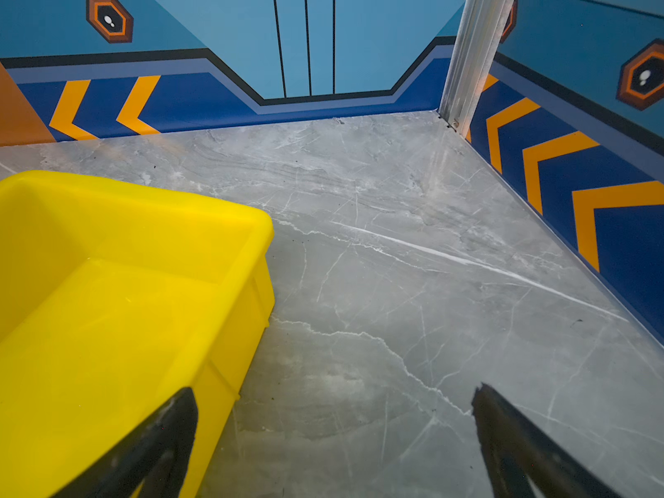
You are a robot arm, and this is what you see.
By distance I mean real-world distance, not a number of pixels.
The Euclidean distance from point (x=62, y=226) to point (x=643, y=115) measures 18.3 in.
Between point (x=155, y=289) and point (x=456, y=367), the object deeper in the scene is point (x=155, y=289).
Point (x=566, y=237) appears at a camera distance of 12.4 in.
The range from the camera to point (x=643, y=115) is 9.0 in.
